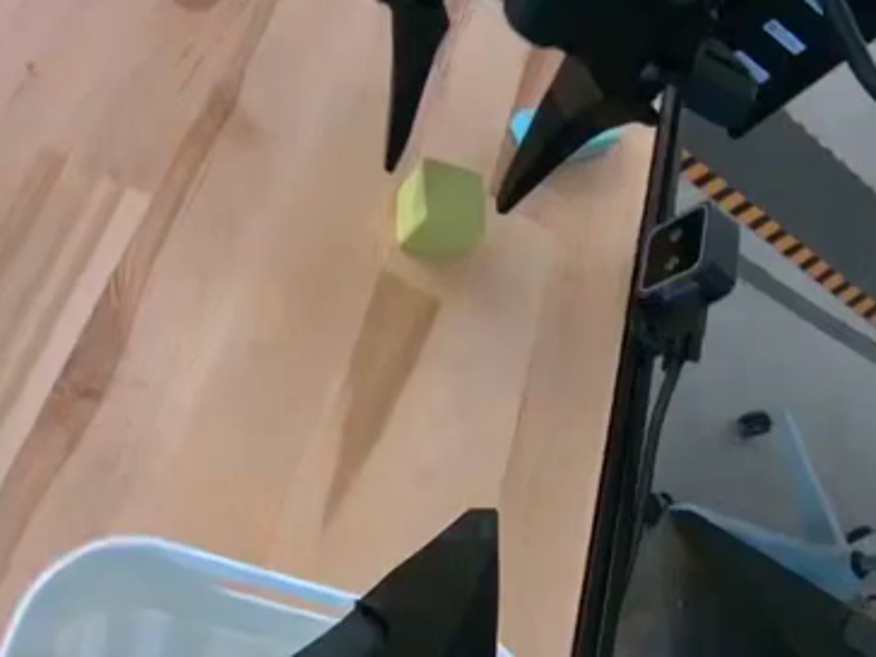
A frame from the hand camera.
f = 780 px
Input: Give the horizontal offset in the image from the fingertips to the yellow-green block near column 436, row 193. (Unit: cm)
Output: left by 4.7 centimetres
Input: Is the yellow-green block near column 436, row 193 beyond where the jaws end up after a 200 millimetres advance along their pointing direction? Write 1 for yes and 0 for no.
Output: 1
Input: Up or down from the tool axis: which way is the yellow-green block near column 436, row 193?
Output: up
